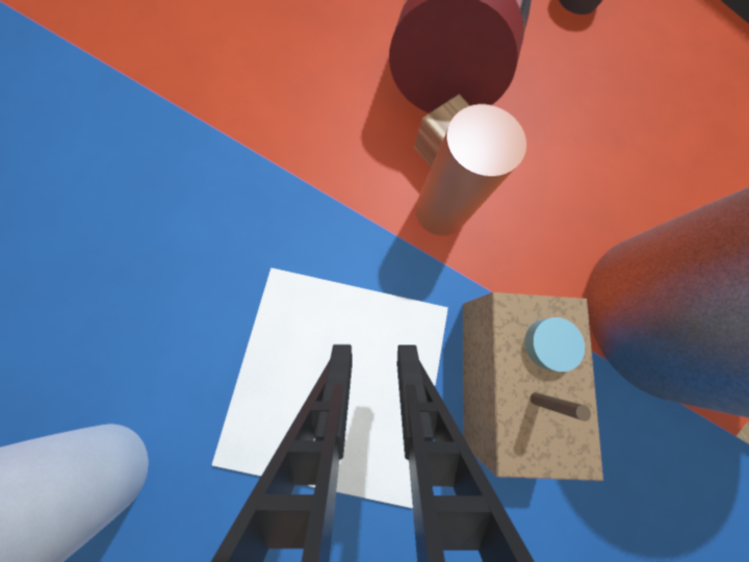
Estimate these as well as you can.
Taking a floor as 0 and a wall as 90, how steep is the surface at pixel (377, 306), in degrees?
0°

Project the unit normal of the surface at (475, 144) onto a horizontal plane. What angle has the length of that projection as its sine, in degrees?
0°

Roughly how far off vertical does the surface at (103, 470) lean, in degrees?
4°

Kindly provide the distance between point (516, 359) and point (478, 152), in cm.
8.1 cm

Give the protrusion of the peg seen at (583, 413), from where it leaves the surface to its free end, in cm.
2.5 cm

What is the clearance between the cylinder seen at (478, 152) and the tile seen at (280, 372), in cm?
4.0 cm

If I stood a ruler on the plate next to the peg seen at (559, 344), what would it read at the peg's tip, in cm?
0.6 cm

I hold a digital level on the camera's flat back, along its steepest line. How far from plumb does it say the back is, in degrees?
78°

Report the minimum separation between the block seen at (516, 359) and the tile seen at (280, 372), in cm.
0.9 cm

